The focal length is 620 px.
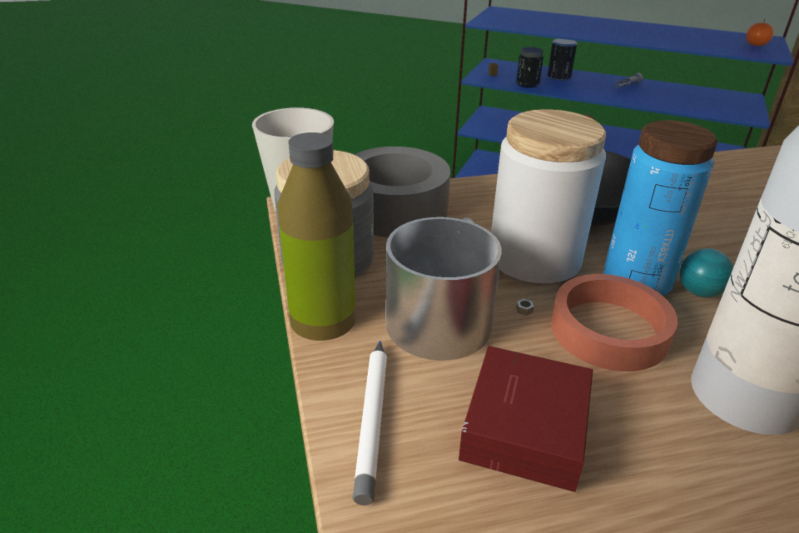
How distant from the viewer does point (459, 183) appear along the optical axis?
716 millimetres

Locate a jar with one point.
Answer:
(547, 194)

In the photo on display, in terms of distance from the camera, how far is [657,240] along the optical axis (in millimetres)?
502

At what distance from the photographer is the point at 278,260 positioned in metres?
0.582

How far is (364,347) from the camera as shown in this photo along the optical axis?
485 mm

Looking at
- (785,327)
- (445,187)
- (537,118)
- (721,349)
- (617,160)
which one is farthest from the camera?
(617,160)

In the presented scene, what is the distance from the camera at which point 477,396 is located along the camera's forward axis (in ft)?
1.327

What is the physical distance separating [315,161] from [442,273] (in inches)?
6.51

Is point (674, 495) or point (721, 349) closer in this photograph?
point (674, 495)

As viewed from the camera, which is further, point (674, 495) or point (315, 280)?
point (315, 280)

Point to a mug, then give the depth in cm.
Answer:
[437,302], 44.3 cm

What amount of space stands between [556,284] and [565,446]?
0.211 m

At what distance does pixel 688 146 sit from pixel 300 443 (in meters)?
0.933

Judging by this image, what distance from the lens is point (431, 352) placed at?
1.544 ft

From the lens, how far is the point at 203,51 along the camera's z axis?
3.288 meters

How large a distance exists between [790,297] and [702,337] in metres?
0.143

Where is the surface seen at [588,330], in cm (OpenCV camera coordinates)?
(14.3, 4.8, 46.9)

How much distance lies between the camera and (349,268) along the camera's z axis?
0.470 m

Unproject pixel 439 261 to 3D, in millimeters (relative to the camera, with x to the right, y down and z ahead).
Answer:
(34, -5, 523)
